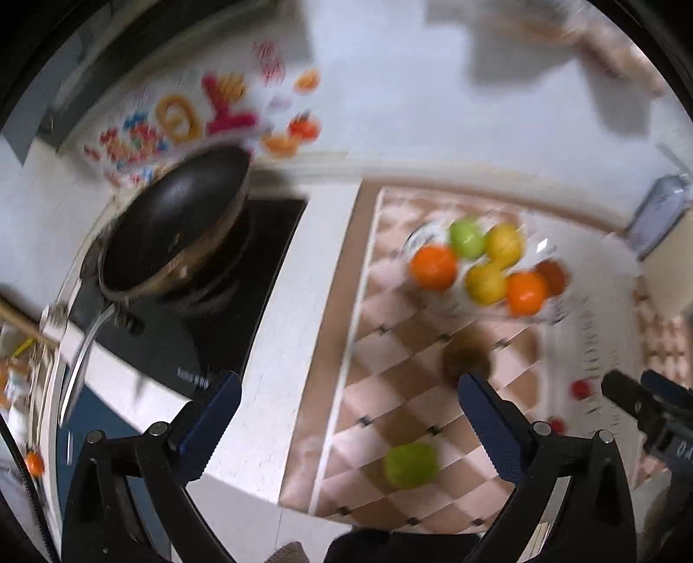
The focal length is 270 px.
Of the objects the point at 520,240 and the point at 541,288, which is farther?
the point at 520,240

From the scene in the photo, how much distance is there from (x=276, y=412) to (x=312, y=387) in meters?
0.059

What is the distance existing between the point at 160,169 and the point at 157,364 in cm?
52.2

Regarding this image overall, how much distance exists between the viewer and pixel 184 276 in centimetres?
28.4

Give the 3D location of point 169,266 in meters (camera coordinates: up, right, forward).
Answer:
(0.031, -0.197, 0.243)

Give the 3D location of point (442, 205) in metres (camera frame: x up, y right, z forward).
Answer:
(0.154, 0.164, 0.428)

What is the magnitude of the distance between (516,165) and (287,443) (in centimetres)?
57.7

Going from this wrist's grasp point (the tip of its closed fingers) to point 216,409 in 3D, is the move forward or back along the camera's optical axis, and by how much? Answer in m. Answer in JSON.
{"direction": "back", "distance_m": 0.051}

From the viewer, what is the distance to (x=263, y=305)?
37.7cm

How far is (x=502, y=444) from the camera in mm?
66

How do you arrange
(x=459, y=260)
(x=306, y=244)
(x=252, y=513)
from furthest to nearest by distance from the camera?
1. (x=306, y=244)
2. (x=459, y=260)
3. (x=252, y=513)

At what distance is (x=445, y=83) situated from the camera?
285 millimetres

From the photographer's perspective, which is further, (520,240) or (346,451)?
(520,240)

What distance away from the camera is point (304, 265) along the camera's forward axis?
404mm

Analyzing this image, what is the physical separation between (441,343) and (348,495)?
0.222 metres

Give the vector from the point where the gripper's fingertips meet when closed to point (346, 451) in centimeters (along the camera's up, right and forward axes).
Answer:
(-15.0, -0.2, 14.3)

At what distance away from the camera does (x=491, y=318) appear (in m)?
0.324

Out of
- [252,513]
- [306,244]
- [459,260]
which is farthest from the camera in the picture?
[306,244]

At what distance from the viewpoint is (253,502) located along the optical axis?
0.250 m

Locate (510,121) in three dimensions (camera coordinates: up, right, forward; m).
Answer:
(0.281, 0.263, 0.305)

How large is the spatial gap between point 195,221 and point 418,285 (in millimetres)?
392

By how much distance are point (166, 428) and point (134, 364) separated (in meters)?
0.459

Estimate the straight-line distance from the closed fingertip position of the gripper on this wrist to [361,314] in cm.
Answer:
22.4

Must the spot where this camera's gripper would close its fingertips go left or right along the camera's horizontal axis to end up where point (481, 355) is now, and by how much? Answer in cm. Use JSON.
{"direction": "right", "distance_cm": 14.2}

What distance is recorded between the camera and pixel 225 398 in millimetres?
86

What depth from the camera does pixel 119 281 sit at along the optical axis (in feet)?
1.003

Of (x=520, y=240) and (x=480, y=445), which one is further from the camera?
(x=520, y=240)
